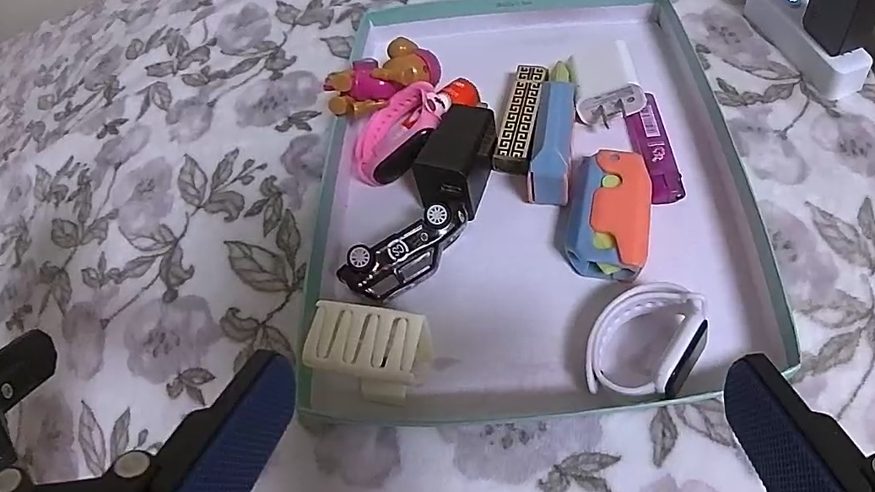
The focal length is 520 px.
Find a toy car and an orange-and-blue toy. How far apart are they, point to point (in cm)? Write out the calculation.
Toy car: at (376, 272), depth ≈ 24.3 cm
Orange-and-blue toy: at (606, 234), depth ≈ 25.6 cm
Gap in the image plane ≈ 11.3 cm
Depth gap = 25.6 - 24.3 = 1.3 cm
Total distance = sqrt(gap in the image plane^2 + depth gap^2) = sqrt(11.3^2 + 1.3^2) = 11.4 cm
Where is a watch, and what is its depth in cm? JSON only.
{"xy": [644, 299], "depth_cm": 23.5}
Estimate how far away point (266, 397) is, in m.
0.09
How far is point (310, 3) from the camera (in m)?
0.44
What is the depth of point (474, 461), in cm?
21.8
